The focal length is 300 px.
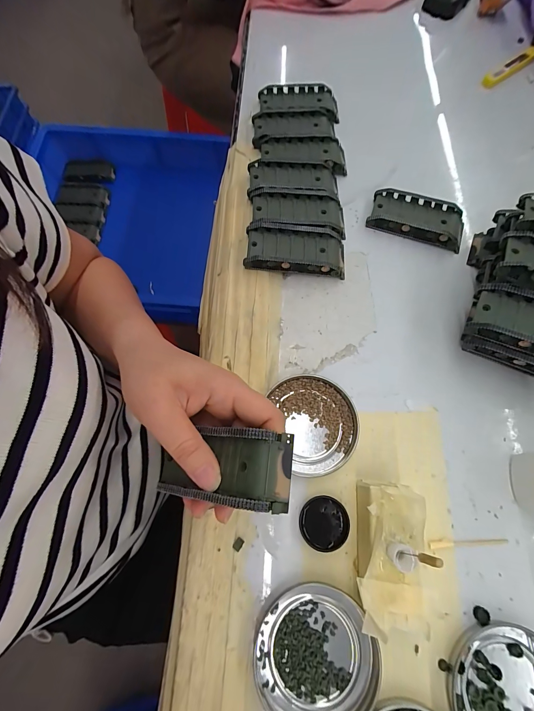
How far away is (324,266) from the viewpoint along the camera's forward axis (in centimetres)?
28.2

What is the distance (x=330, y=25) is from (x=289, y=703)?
2.502 ft

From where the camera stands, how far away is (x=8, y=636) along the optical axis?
0.574 feet

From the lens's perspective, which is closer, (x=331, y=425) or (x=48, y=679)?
(x=331, y=425)

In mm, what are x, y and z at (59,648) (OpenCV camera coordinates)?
(-483, 685, 712)

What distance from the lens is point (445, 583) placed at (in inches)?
8.41

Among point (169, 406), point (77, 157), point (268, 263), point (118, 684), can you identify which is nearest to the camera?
point (169, 406)

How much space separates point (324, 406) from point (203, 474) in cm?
11.7

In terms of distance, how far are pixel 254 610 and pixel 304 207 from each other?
0.349 m

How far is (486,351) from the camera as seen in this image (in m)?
0.241

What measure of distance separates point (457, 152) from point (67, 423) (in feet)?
2.562

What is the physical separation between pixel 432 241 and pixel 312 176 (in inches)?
5.62

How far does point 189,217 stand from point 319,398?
0.615 meters

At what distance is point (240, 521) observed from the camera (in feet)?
0.740

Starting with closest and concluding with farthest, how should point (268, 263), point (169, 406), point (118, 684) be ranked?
point (169, 406)
point (268, 263)
point (118, 684)

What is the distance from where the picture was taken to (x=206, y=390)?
0.193 metres

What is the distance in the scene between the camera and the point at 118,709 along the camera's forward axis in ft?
2.299

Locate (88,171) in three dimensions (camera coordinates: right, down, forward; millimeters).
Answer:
(-367, -379, 630)

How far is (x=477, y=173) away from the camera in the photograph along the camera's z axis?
607 mm

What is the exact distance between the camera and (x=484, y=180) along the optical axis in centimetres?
61.3

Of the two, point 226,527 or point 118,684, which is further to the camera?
point 118,684

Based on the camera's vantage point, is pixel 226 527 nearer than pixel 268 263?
Yes

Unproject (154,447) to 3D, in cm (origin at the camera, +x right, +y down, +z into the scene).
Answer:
(-12.0, 9.9, 32.7)
